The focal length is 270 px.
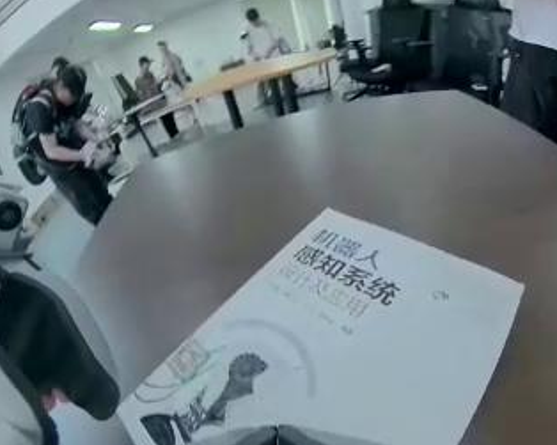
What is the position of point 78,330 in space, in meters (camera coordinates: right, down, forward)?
(-0.118, 0.056, 0.126)

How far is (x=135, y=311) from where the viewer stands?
0.799 feet

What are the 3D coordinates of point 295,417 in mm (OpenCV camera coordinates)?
(11, 114, 131)

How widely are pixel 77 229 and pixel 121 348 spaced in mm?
3292

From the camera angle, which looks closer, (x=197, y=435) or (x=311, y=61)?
(x=197, y=435)

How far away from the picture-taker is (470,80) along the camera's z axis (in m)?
1.755

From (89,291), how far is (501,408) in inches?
16.69

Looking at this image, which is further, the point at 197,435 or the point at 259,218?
the point at 259,218

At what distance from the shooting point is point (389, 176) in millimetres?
324

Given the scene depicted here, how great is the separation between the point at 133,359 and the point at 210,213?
205mm

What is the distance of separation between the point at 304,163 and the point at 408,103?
12.70 inches

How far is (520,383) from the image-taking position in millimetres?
111

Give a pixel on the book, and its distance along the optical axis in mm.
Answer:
[334, 337], 170 mm

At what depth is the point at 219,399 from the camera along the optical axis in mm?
150

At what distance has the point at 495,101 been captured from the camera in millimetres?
1604

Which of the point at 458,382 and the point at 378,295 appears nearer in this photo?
the point at 458,382

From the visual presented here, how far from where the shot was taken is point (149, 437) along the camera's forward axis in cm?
13.5

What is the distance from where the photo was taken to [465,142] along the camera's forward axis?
0.367 metres
